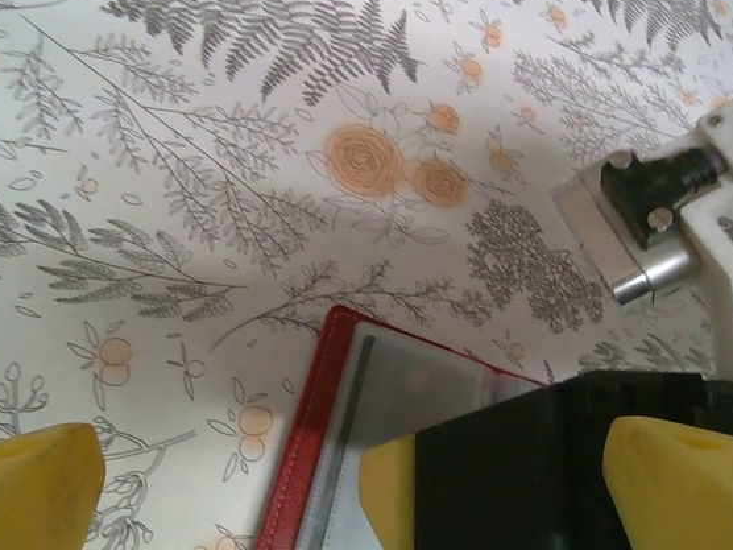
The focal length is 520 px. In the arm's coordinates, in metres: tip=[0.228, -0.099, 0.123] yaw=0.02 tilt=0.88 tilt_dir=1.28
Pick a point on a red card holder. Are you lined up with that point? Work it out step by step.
Red card holder: at (295, 471)
Going straight down, the gripper lands at: (252, 451)
Error right in the picture ≈ 0.016 m
Error up in the picture ≈ -0.007 m
Picture right, in the arm's axes = (cos(yaw), sin(yaw)) = (cos(0.02), sin(0.02)) = (1.000, 0.020)
Picture up, in the arm's axes = (-sin(yaw), cos(yaw)) = (-0.020, 1.000)
Move = error right · picture right + error up · picture up = 0.016 · (1.000, 0.020) + (-0.007) · (-0.020, 1.000) = (0.016, -0.007) m
Goal = tip + move = (0.228, -0.099) + (0.016, -0.007) = (0.244, -0.106) m
Distance to move = √(0.016² + (-0.007)²) = 0.017 m
Lined up (within 0.02 m)? 0.017 < 0.02, so yes
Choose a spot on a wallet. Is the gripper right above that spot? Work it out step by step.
Wallet: at (384, 383)
Going straight down, the gripper lands at: (252, 451)
Error right in the picture ≈ 0.052 m
Error up in the picture ≈ 0.026 m
Picture right, in the arm's axes = (cos(yaw), sin(yaw)) = (cos(0.02), sin(0.02)) = (1.000, 0.020)
Picture up, in the arm's axes = (-sin(yaw), cos(yaw)) = (-0.020, 1.000)
Move = error right · picture right + error up · picture up = 0.052 · (1.000, 0.020) + 0.026 · (-0.020, 1.000) = (0.051, 0.027) m
Goal = tip + move = (0.228, -0.099) + (0.051, 0.027) = (0.279, -0.072) m
Distance to move = √(0.051² + 0.027²) = 0.058 m
Lined up (within 0.02 m)? 0.058 ≥ 0.02, so no
